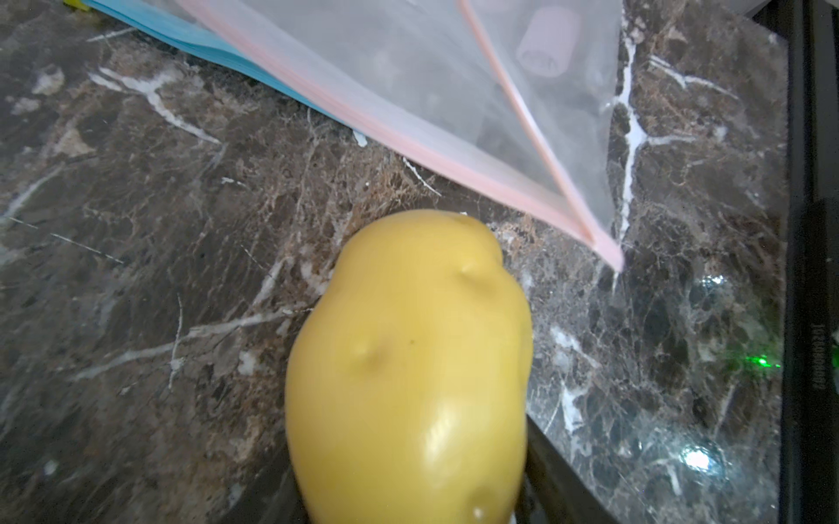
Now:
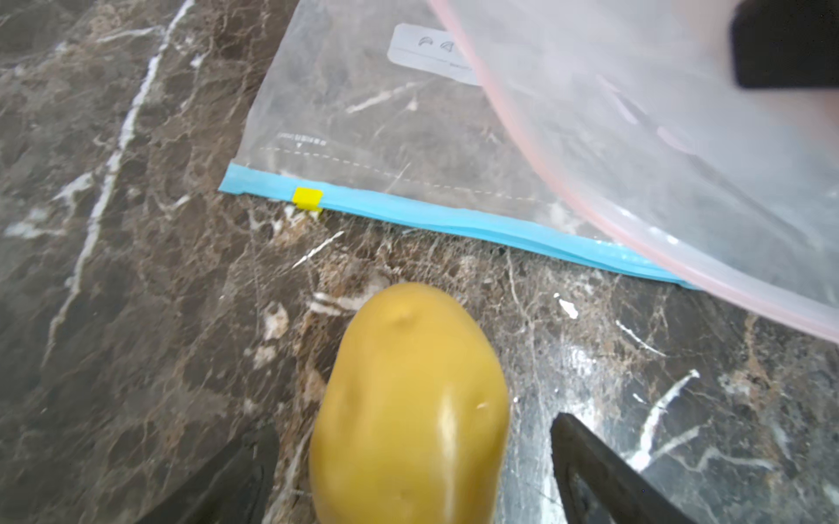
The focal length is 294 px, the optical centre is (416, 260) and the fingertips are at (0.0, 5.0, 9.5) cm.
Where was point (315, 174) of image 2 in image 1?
out of view
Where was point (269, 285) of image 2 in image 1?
[54, 51]
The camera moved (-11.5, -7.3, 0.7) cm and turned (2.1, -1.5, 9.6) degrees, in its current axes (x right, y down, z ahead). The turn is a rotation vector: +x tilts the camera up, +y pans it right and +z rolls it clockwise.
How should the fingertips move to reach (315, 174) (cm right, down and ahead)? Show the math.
Match in image 1: out of view, so can't triangulate
Depth by eye: about 16.4 cm
Right of the camera: about -5.6 cm
Down from the camera: about -4.5 cm
Offset = (right, down, depth) - fingertips = (-5.6, -4.5, 16.4) - (0.0, 5.0, 9.5) = (-5.6, -9.5, 6.9) cm
Between the fingers? no
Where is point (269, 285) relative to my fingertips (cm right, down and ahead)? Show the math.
Match in image 1: (54, 51)
Lens distortion: small
Without the rotation = (54, 51) rotated by (-2.1, 1.5, -9.6) degrees = (53, 132)
Parallax in x = 53 - 269 = -216 px
Pixels from centre = 53 - 416 = -363 px
Depth = (focal length * move right - pixels from centre * move ahead) / parallax = (294 * (-11.5) - (-363) * 0.7) / (-216) = (-3381 - (-254.1)) / (-216) = -3126.9 / (-216) = 14.5 cm
Right of the camera = (x - centre x) * depth / focal length = (269 - 416) * 14.5 / 294 = -7.2 cm
Down from the camera = (y - centre y) * depth / focal length = (285 - 260) * 14.5 / 294 = 1.2 cm
Offset = (right, down, depth) - fingertips = (-7.2, 1.2, 14.5) - (0.0, 5.0, 9.5) = (-7.2, -3.8, 5.0) cm
Between the fingers? no
